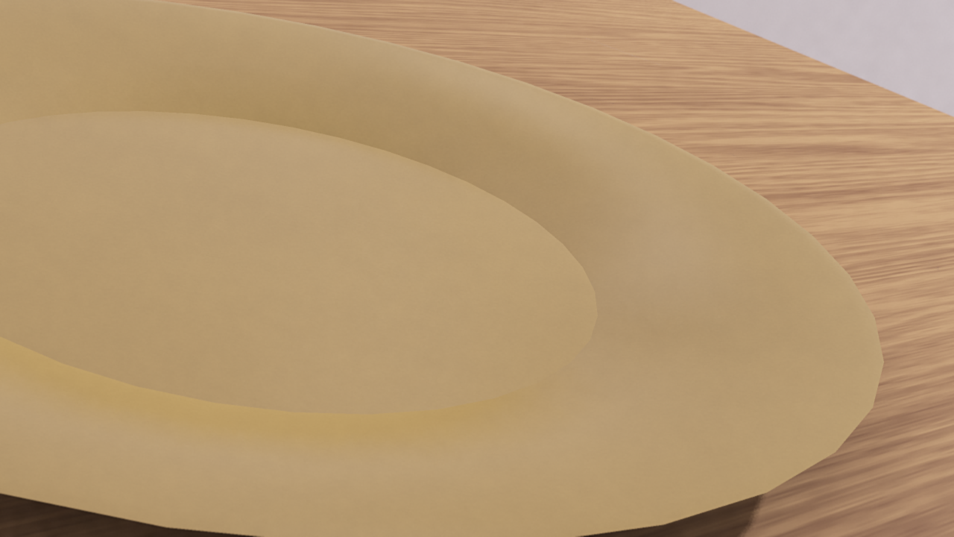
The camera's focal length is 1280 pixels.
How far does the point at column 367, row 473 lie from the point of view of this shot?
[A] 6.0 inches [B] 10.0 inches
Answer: A
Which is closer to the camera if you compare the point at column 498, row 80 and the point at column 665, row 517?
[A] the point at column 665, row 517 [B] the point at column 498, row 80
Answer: A
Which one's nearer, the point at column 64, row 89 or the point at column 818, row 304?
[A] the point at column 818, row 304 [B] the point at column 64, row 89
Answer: A
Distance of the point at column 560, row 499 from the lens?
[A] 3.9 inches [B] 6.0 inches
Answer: B
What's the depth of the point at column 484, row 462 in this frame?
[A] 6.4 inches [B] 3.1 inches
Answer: A
